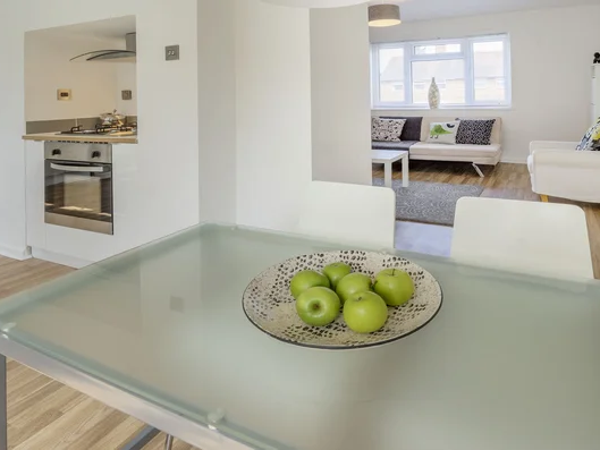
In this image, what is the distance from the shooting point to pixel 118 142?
2.93 metres

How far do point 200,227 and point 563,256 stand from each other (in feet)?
3.75

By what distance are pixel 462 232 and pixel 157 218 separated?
6.42 ft

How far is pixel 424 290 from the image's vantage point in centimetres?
99

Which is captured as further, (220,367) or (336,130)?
(336,130)

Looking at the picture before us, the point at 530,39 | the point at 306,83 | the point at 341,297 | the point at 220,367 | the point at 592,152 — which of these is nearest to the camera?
the point at 220,367

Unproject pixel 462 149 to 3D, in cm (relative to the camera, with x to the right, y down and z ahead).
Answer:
(234, -109, 679)

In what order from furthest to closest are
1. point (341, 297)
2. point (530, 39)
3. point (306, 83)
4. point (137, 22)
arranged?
point (530, 39) → point (306, 83) → point (137, 22) → point (341, 297)

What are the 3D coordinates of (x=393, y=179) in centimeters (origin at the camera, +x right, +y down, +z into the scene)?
(129, -63, 654)

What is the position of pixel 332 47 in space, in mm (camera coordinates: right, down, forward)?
(244, -1315, 3507)

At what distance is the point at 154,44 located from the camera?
268cm

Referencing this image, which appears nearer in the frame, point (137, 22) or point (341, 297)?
point (341, 297)

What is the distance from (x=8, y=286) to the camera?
2966 mm

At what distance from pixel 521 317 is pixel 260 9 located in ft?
8.29

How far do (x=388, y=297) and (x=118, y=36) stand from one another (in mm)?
3351

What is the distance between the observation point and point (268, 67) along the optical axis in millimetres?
2965

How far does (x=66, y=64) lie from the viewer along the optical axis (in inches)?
141

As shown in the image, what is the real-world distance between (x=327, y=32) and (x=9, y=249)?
9.31 feet

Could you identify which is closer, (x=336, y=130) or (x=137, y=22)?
(x=137, y=22)

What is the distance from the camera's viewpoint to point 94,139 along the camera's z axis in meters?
3.00

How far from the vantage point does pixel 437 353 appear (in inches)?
32.0

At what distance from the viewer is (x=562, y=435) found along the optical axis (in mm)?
600

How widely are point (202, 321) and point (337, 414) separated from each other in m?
0.40
